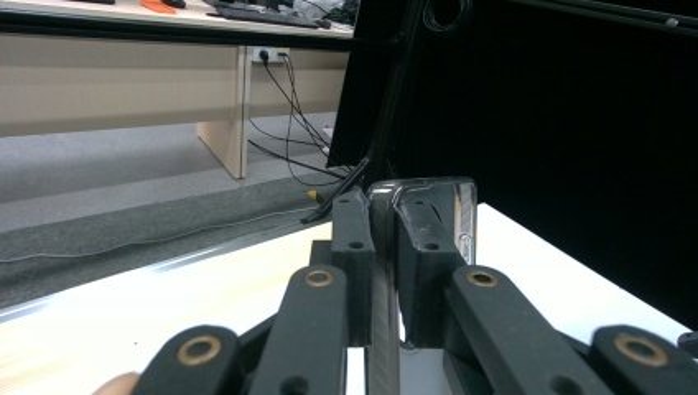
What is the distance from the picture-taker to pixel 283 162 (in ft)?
6.705

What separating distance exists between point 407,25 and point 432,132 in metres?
0.412

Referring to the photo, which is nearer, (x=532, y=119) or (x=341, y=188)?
(x=532, y=119)

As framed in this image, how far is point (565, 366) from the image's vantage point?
0.050 metres

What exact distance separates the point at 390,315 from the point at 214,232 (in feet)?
4.889

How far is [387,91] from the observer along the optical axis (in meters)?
1.473

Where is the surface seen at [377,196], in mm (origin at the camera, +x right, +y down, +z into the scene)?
(9, 0, 116)

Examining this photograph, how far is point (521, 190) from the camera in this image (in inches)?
46.40

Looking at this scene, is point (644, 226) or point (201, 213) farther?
point (201, 213)

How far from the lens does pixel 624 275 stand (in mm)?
988

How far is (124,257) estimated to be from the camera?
1.280m

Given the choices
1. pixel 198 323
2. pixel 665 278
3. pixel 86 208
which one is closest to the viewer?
pixel 198 323

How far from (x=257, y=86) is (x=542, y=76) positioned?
113.8 centimetres

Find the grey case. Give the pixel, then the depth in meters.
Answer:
(456, 218), 0.131 meters

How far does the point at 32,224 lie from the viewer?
1330mm

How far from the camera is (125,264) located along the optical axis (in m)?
1.255

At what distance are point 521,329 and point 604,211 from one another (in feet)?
3.840

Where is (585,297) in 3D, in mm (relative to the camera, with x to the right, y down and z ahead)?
(341, 143, 511)
